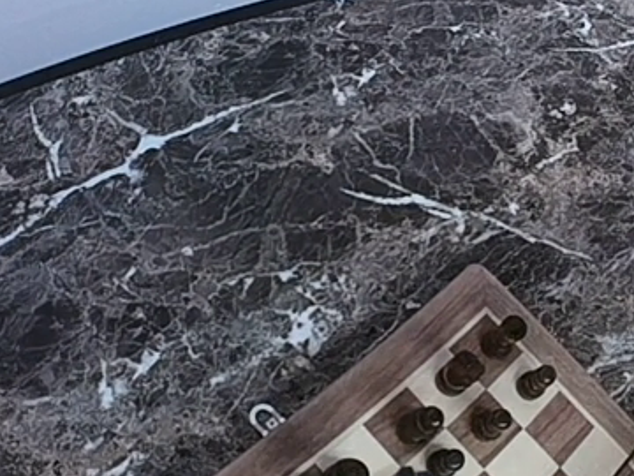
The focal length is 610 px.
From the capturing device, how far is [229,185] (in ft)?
1.247

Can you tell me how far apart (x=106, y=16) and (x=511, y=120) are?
314mm

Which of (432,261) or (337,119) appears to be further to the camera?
(337,119)

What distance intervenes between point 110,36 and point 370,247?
0.263 meters

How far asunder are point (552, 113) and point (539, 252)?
0.393 ft

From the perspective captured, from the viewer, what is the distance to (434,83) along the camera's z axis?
430 mm

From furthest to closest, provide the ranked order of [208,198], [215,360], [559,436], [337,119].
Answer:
[337,119]
[208,198]
[215,360]
[559,436]

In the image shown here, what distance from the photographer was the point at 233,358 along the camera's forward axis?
1.087 ft

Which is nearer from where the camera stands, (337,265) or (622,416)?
(622,416)

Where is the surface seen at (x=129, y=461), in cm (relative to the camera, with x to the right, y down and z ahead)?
(-9.9, 12.1, 30.0)

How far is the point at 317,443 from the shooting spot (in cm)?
29.0

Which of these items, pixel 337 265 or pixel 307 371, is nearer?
pixel 307 371

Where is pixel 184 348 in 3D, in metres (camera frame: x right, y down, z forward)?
(-0.074, 0.063, 0.332)

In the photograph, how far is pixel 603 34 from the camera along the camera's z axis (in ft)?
1.551

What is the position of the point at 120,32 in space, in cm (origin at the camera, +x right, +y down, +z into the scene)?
(-15.5, -16.0, 44.0)

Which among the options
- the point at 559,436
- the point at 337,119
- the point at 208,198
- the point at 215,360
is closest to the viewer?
the point at 559,436

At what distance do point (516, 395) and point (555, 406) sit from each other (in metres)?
0.023

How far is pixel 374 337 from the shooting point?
1.123ft

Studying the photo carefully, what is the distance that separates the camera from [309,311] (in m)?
0.347

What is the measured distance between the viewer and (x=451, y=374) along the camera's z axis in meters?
0.287

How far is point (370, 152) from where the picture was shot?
0.399 metres

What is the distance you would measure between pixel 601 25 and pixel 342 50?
24.5cm

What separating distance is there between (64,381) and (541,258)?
299 millimetres
